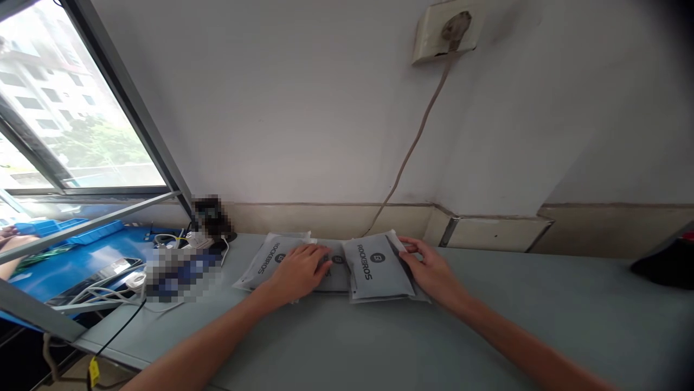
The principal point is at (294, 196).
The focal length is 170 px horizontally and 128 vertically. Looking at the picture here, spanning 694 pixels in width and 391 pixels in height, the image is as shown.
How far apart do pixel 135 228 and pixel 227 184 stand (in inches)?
23.15

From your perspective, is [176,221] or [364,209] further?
[176,221]

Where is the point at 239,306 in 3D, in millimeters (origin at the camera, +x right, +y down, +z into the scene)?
(-91, 242, 286)

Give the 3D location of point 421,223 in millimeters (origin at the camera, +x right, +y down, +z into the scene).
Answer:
(389, 109, 531)

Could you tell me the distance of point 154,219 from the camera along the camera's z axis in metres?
0.77

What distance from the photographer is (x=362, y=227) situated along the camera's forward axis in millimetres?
546

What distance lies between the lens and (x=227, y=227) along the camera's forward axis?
0.55 m

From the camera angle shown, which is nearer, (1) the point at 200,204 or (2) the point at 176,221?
(1) the point at 200,204

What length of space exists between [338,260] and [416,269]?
163mm

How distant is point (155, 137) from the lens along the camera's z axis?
45.9 centimetres

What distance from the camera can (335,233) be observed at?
0.59 m

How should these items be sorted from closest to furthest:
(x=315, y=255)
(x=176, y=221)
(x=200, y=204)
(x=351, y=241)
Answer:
1. (x=315, y=255)
2. (x=351, y=241)
3. (x=200, y=204)
4. (x=176, y=221)

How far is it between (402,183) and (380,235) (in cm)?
20.6

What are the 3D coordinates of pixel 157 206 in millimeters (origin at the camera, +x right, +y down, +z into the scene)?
(-594, 58, 746)

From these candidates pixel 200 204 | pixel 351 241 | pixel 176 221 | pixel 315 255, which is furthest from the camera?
pixel 176 221

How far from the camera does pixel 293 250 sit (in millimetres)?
391

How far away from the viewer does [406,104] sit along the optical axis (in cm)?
37.9

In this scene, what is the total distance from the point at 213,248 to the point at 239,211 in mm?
215

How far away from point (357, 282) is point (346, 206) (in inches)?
10.84

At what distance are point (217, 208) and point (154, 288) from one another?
29.9cm

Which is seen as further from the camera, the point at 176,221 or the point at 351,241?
the point at 176,221

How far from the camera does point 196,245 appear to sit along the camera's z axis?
1.675ft

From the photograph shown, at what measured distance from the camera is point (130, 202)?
2.460 ft
